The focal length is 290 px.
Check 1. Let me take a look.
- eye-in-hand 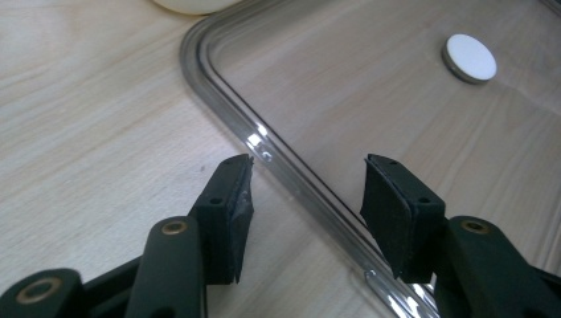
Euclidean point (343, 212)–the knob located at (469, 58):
5.4 inches.
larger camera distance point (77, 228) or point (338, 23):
Point (338, 23).
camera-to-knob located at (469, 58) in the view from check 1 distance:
7.0 inches.
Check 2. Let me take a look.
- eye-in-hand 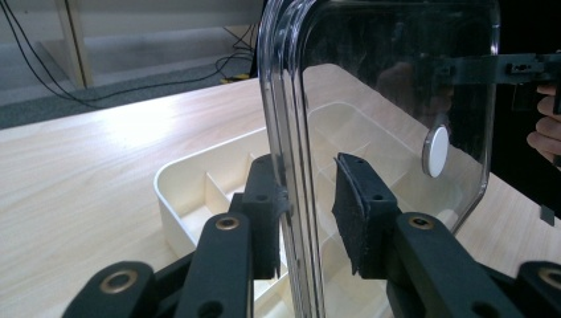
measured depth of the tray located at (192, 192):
11.7 inches.
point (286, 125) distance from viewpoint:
3.3 inches.
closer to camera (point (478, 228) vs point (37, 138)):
Point (37, 138).
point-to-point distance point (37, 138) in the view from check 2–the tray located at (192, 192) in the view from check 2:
7.8 inches.
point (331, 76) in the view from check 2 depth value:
5.9 inches.
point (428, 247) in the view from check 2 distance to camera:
2.5 inches.
